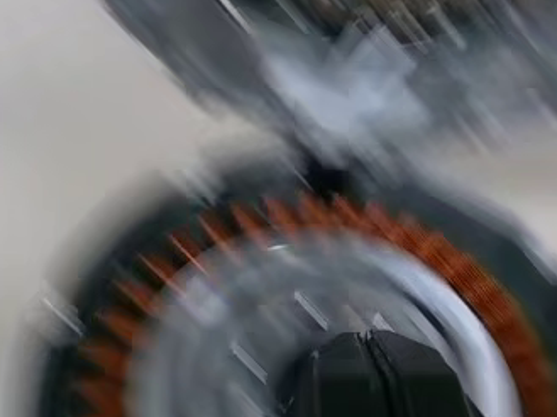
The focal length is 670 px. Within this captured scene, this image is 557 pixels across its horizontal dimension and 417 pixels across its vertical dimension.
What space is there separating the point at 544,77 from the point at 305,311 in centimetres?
5.3

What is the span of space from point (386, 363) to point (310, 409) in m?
0.01

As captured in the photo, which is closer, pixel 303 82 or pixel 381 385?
pixel 381 385

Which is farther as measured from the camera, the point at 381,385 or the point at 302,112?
the point at 302,112

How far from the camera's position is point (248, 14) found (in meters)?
0.11

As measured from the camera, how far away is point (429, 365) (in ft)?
0.25

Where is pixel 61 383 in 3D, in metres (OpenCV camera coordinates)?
(-0.034, 0.028, 0.105)

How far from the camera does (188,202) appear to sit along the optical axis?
126 mm

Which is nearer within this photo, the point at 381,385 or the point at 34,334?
the point at 381,385

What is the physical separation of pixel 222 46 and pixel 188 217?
32 millimetres

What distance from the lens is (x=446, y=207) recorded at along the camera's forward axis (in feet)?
0.41

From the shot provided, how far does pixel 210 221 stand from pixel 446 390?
66mm

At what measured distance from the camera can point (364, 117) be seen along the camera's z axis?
11.9cm

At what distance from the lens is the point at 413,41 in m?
0.11

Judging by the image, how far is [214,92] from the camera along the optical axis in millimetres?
122

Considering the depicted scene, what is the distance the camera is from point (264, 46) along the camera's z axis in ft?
0.38

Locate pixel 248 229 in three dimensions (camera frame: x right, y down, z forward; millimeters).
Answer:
(-5, 4, 124)

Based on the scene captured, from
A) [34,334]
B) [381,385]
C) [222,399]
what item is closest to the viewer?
[381,385]

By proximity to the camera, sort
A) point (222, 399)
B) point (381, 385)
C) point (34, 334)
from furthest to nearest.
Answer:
point (34, 334) → point (222, 399) → point (381, 385)

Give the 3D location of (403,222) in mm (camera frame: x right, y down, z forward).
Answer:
(24, 3, 127)

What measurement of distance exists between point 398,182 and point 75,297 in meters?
0.06

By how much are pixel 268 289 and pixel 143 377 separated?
2.6 cm

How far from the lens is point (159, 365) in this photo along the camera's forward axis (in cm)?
10.7
